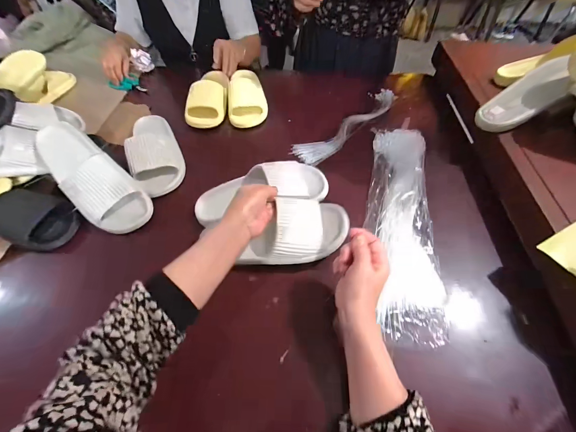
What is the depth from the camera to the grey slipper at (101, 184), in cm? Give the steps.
Opposite edges: (41, 129), (140, 227)
Physical size parallel to the image plane ≈ 27.0 cm
Size in pixels = √((140 − 41)² + (227 − 129)²) = 139 px
Focal length ≈ 260 px
Depth = focal length × physical size ÷ size in pixels = 260 × 27.0 ÷ 139 = 50.5 cm
